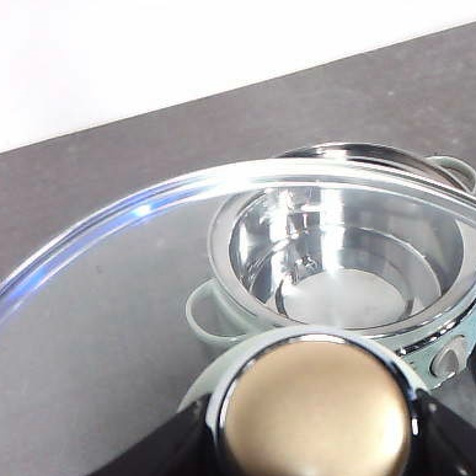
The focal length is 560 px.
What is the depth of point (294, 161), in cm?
19.5
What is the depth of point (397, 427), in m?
0.11
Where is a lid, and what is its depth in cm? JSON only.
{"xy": [81, 353], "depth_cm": 56.7}
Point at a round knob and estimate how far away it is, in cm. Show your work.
Location: (317, 427)
Edges: (224, 432), (410, 432)
Apparent size = 410 − 224 = 186 px
Real size ≈ 3.6 cm
Depth = focal length × real size ÷ apparent size = 560 × 3.6 ÷ 186 = 10.8 cm
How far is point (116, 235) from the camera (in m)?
0.18
